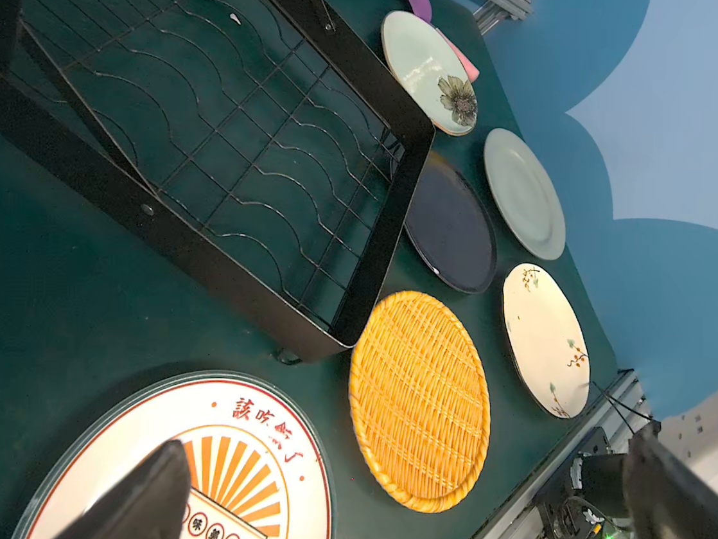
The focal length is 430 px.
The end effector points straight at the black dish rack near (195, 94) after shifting 0.170 m left and 0.007 m up.
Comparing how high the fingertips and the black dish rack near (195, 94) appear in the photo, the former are lower.
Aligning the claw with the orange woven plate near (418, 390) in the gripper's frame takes 0.015 m right and 0.241 m down.
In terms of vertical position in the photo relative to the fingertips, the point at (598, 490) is further down.
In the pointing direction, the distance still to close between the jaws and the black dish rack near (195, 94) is 0.299 m.
